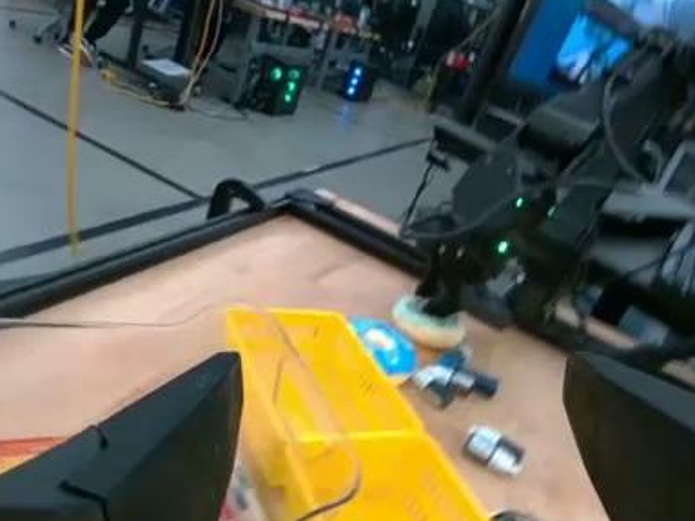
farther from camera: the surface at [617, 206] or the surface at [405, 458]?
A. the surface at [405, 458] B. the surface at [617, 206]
B
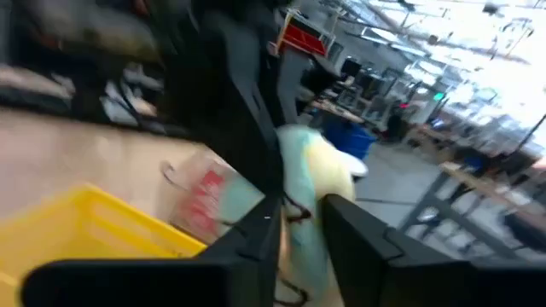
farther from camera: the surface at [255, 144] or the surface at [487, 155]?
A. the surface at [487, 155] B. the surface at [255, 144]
A
